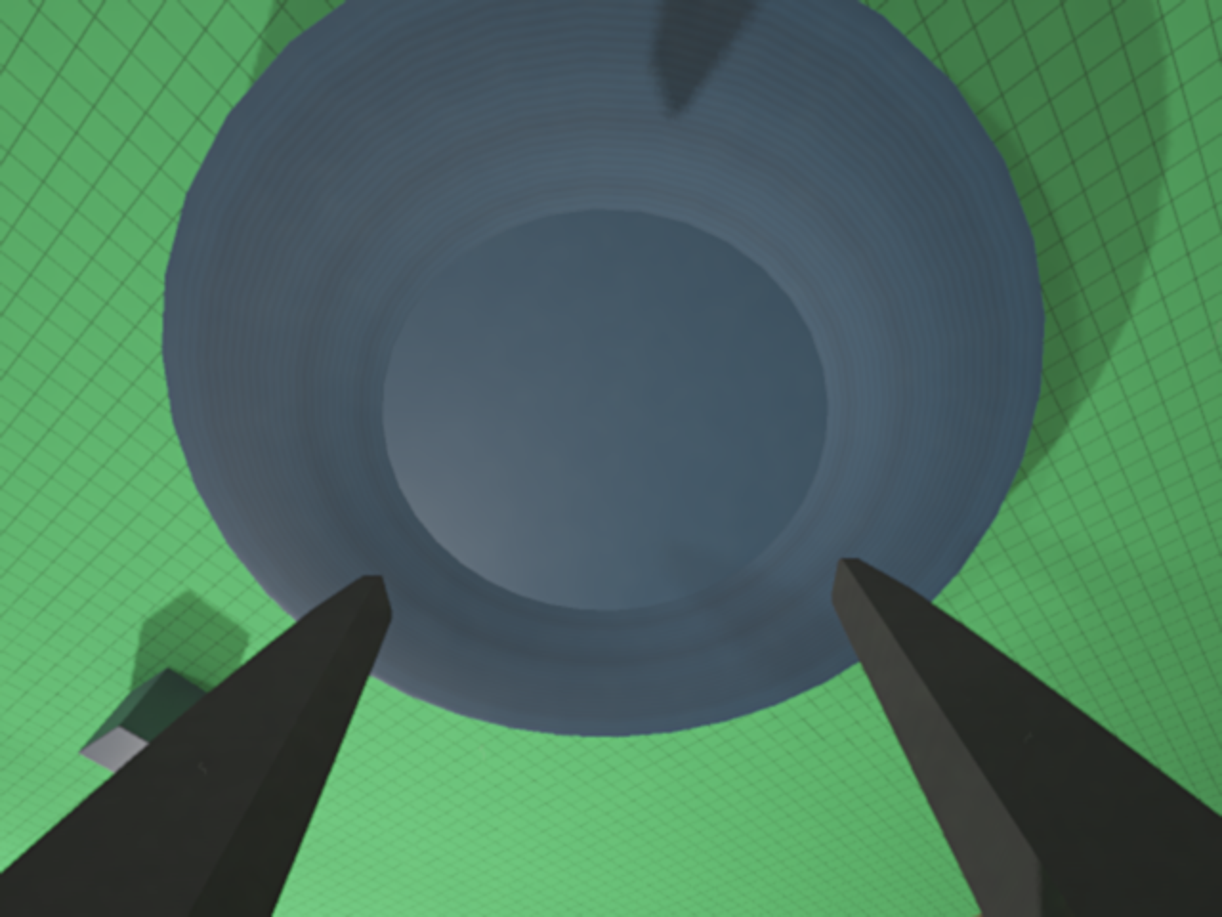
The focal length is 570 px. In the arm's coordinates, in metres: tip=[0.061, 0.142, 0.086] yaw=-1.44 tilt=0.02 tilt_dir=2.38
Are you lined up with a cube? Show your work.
Cube: pixel (140, 719)
Going straight down, the gripper lands at: (610, 460)
Error right in the picture ≈ -0.173 m
Error up in the picture ≈ -0.093 m
Picture right, in the arm's axes = (cos(yaw), sin(yaw)) = (cos(-1.44), sin(-1.44)) = (0.130, -0.991)
Picture up, in the arm's axes = (-sin(yaw), cos(yaw)) = (0.991, 0.130)
Move = error right × picture right + error up × picture up = -0.173 × (0.130, -0.991) + (-0.093) × (0.991, 0.130) = (-0.115, 0.159) m
New position = tip + move = (0.061, 0.142) + (-0.115, 0.159) = (-0.054, 0.301) m
Length of the move = √((-0.115)² + 0.159²) = 0.196 m
Lined up (within 0.02 m)? 0.196 ≥ 0.02, so no
